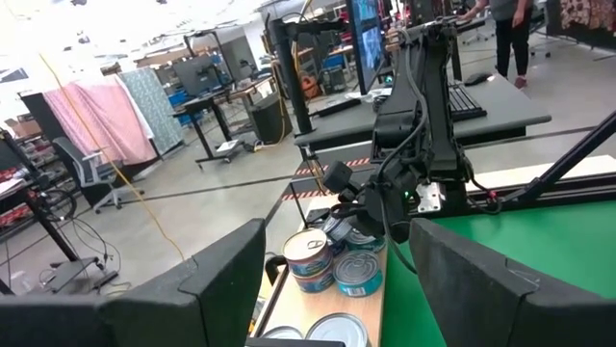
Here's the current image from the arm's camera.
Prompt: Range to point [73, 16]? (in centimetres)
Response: Close to 441.0 cm.

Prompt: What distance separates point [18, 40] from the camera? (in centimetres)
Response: It's roughly 405.5 cm from the lens.

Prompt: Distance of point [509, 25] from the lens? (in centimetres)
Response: Close to 318.8 cm.

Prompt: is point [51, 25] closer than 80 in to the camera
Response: No

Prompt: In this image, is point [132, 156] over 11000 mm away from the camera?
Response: No

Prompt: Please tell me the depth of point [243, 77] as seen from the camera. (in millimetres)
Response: I'd estimate 4987 mm.

